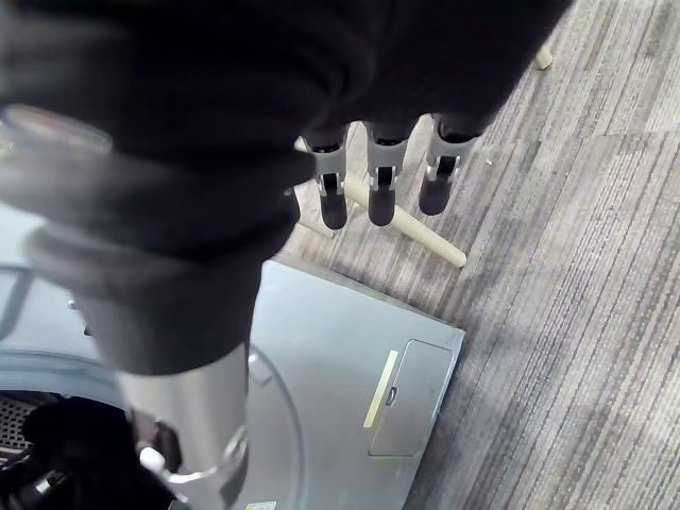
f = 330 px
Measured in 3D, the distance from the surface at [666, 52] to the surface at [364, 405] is 54.4 cm.
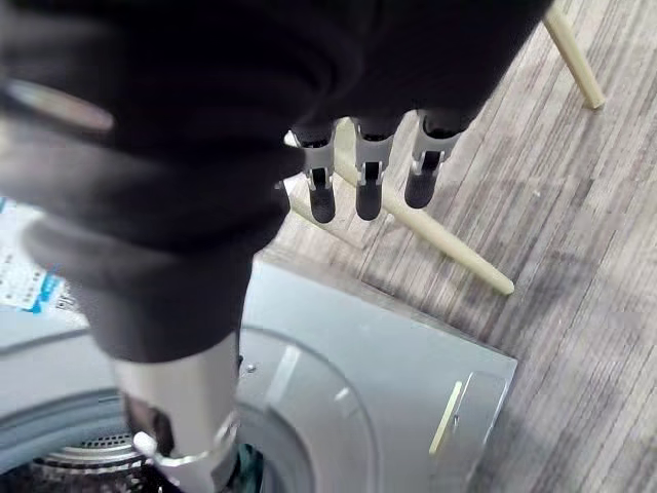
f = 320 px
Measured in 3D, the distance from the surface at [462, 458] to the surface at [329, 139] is 43.2 cm.
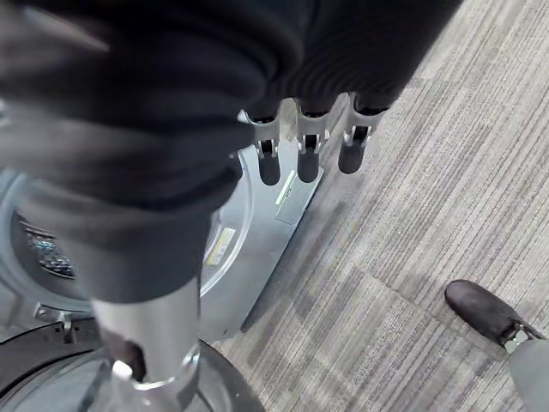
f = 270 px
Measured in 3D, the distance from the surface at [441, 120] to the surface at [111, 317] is 70.7 cm.
